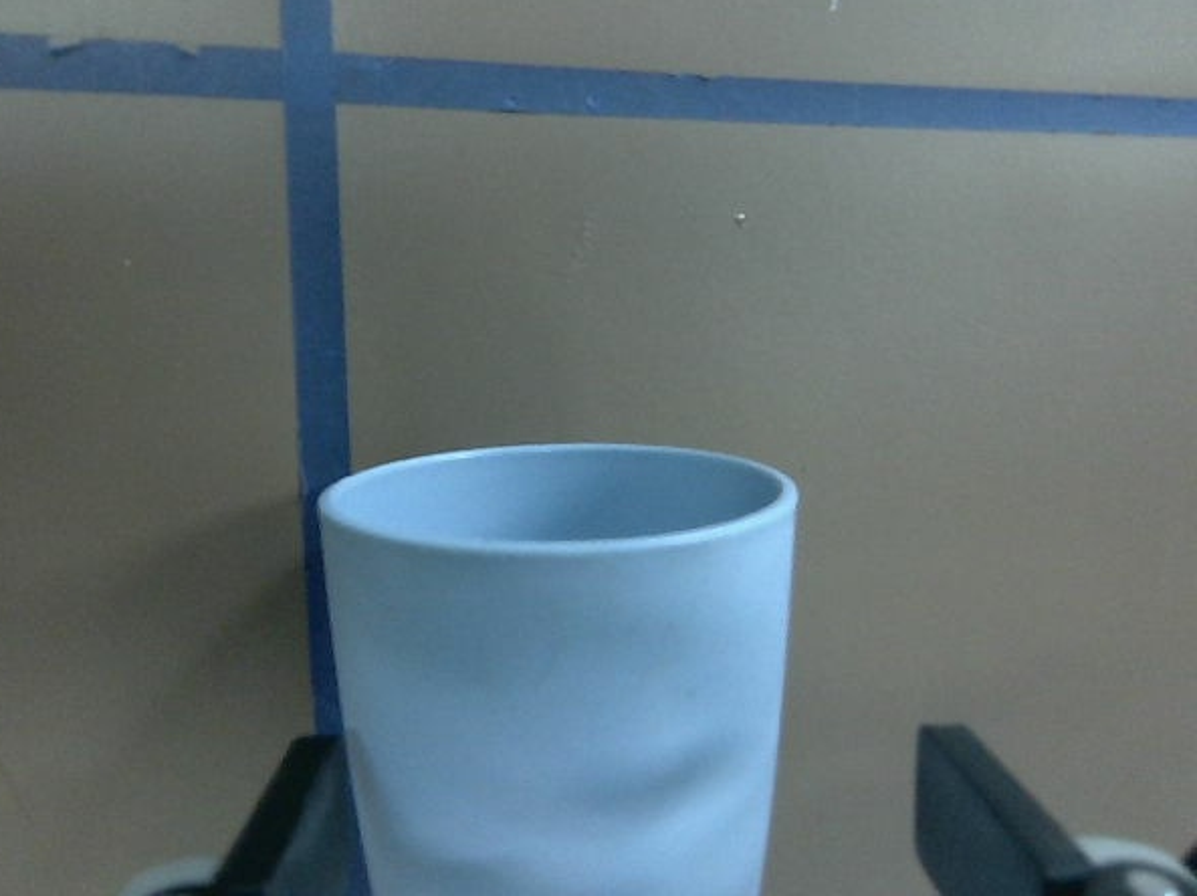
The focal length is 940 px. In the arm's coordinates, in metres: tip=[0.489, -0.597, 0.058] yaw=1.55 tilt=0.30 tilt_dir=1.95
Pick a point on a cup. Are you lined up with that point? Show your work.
Cup: pixel (562, 614)
Where the gripper would land: (625, 752)
Gap right in the image ≈ -0.020 m
Gap up in the image ≈ 0.031 m
Image right, in the arm's axes = (cos(yaw), sin(yaw)) = (cos(1.55), sin(1.55)) = (0.021, 1.000)
Image up, in the arm's axes = (-sin(yaw), cos(yaw)) = (-1.000, 0.021)
Move = gap right × image right + gap up × image up = -0.020 × (0.021, 1.000) + 0.031 × (-1.000, 0.021) = (-0.031, -0.019) m
Target = tip + move = (0.489, -0.597) + (-0.031, -0.019) = (0.458, -0.616) m
Distance to move = √((-0.031)² + (-0.019)²) = 0.036 m
Lined up (within 0.02 m)? 0.036 ≥ 0.02, so no
